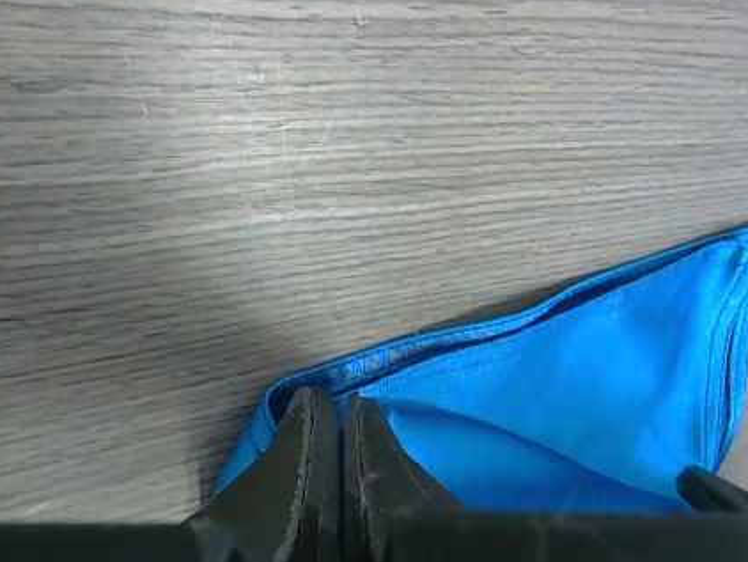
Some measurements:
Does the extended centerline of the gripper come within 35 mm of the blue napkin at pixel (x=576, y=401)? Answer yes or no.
No.

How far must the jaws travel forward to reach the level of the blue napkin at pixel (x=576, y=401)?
34 mm.

